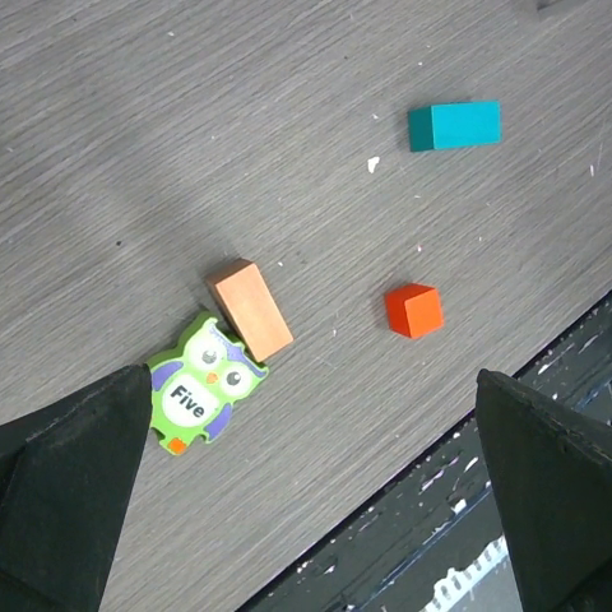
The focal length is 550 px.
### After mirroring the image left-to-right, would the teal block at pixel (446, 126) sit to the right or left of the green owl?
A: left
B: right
A

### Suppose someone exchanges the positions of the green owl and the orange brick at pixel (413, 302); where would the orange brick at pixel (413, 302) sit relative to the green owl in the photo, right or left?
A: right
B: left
B

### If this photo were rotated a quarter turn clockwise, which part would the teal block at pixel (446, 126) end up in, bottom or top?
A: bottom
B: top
A

